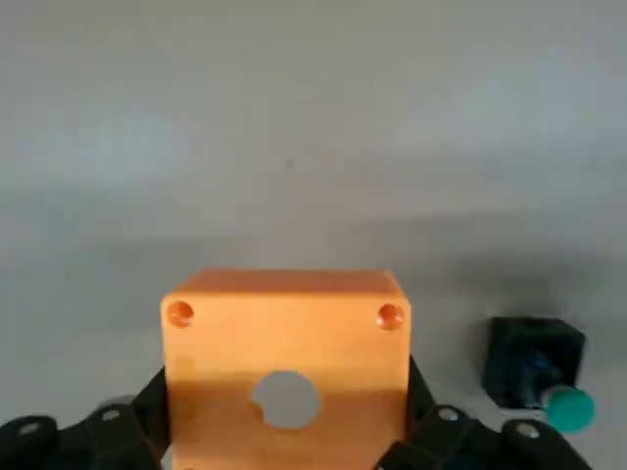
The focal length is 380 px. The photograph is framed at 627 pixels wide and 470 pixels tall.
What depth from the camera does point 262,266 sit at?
13.52 inches

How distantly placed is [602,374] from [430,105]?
31.5 centimetres

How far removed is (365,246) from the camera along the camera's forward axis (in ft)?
1.123

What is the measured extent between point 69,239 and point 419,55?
1.118ft

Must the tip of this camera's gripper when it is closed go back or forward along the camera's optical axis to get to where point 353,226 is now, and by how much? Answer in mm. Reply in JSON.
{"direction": "forward", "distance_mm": 182}

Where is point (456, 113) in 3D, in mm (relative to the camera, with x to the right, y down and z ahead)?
(120, -109, 322)

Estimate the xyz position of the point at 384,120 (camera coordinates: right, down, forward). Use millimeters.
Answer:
(59, -101, 322)

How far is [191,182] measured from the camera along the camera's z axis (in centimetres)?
32.7

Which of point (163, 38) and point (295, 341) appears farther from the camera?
point (163, 38)

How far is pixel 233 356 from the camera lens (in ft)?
0.380

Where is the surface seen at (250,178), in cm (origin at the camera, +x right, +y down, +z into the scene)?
(-5.6, -5.3, 32.8)

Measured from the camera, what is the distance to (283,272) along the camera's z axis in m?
0.142

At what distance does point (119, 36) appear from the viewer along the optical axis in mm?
303

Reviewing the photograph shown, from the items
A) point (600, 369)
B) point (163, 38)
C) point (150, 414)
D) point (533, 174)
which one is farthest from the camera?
point (600, 369)

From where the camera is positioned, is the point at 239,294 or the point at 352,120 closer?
the point at 239,294

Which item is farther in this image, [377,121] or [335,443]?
[377,121]

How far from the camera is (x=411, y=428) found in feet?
0.360

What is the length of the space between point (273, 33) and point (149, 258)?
21.9cm

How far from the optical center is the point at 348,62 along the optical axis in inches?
12.28

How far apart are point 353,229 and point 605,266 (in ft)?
0.792

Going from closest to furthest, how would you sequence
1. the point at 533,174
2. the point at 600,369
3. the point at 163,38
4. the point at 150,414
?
1. the point at 150,414
2. the point at 163,38
3. the point at 533,174
4. the point at 600,369

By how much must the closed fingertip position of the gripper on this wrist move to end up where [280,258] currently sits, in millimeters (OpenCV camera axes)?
(-23, -34, 186)

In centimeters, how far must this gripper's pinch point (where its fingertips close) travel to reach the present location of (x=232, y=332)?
5.0

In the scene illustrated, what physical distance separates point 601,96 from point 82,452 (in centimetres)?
41.8

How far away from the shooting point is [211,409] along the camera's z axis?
0.118m

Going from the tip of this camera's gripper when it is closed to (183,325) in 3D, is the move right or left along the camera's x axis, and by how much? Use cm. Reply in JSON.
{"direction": "left", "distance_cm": 3.2}

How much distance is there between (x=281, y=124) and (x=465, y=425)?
0.276 m
